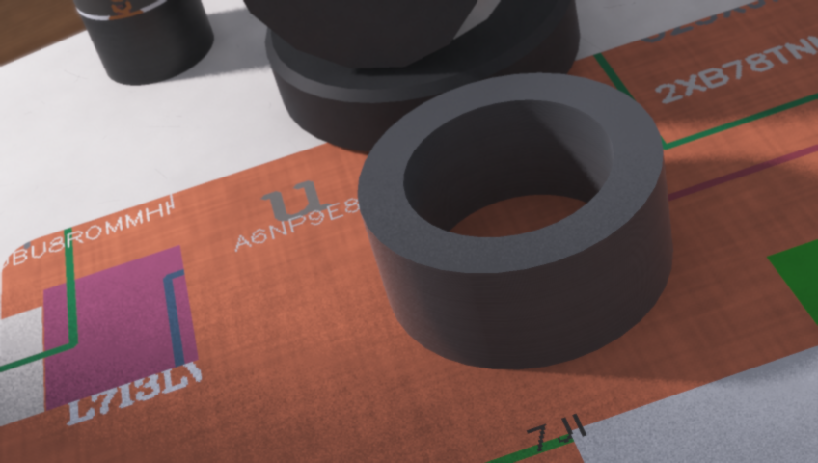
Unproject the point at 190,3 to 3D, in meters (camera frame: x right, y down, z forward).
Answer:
(-0.110, -0.115, 0.619)

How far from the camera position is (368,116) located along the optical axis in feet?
1.72

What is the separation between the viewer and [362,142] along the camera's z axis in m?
0.54

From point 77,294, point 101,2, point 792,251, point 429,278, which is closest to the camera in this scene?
point 429,278

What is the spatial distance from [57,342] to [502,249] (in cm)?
19.6

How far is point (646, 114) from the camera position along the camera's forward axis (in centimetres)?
44.4

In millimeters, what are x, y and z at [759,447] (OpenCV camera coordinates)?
(110, 68, 387)

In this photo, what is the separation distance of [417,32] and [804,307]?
187 mm

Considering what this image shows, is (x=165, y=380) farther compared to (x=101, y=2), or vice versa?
(x=101, y=2)

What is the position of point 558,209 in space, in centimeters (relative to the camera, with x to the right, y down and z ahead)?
(5.9, -0.9, 48.9)

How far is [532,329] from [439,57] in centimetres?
15.4

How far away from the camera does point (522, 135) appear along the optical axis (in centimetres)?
47.9

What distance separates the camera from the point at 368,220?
434mm

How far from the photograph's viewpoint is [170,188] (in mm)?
557

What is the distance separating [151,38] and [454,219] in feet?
0.68

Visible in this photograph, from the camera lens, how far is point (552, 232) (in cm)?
40.9

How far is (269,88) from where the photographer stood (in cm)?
60.1

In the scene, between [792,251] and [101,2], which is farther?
[101,2]

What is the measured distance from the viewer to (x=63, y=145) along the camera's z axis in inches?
23.72

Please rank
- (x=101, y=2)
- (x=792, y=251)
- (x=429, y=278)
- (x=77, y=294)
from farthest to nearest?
(x=101, y=2) > (x=77, y=294) > (x=792, y=251) > (x=429, y=278)

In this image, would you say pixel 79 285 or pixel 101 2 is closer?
pixel 79 285

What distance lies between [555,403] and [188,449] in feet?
0.43

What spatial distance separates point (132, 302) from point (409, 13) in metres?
0.16
